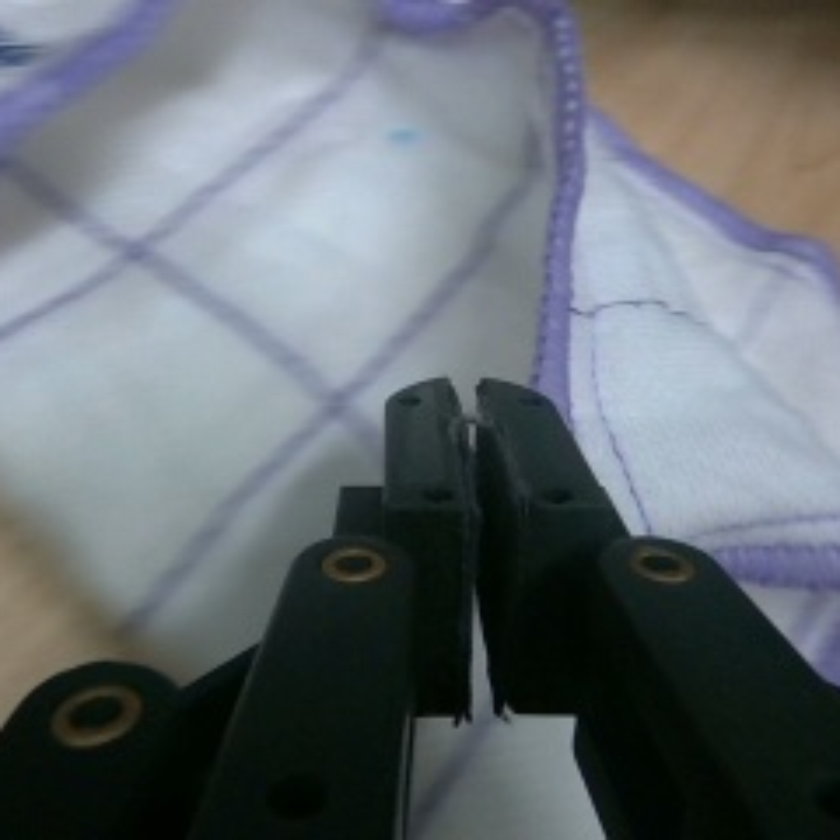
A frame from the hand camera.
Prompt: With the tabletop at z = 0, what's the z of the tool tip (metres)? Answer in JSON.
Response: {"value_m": 0.017}

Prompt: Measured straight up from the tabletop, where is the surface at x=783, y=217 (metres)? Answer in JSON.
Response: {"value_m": 0.000}

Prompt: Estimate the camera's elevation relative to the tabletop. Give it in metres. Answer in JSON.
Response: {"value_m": 0.118}

